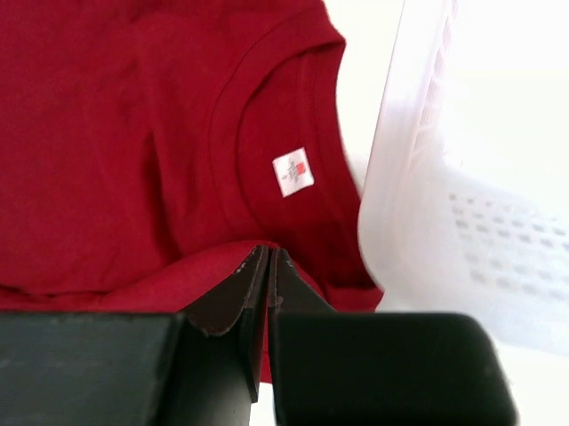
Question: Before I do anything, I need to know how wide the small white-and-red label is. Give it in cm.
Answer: 2.3 centimetres.

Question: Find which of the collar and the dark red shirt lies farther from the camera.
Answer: The dark red shirt.

